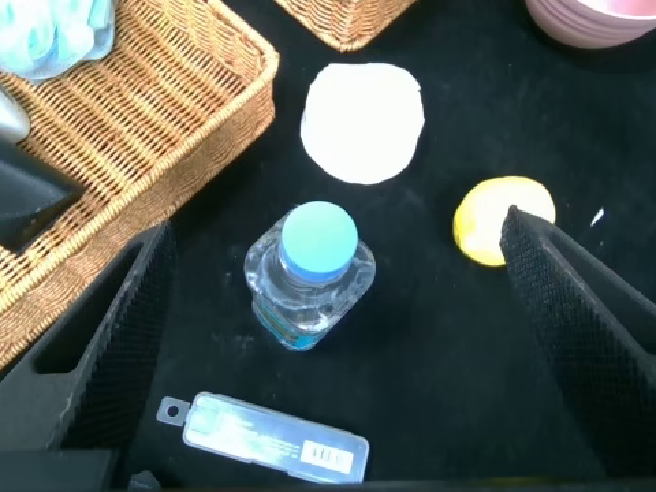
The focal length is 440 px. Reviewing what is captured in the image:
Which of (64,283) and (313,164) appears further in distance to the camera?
(313,164)

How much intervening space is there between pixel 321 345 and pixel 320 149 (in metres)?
0.153

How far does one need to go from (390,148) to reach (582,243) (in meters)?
0.186

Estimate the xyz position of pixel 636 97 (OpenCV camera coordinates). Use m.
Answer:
(0.299, -0.144, 0.443)

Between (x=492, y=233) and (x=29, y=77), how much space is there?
1.162 ft

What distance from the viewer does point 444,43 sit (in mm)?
432

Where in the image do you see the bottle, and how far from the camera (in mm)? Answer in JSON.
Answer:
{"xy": [312, 274], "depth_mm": 180}

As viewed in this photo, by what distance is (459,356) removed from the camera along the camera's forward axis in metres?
0.338

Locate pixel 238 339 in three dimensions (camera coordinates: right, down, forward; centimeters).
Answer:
(-6.6, 6.9, 32.2)

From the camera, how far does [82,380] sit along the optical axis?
0.069 meters

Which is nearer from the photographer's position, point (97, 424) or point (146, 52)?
point (97, 424)

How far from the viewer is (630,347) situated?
0.261ft

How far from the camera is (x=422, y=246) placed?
36.2 cm

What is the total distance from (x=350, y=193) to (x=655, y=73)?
346 millimetres

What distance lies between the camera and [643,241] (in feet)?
1.296

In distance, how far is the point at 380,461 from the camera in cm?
30.6

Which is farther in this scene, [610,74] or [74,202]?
[610,74]

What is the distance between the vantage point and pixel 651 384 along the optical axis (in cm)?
7.4
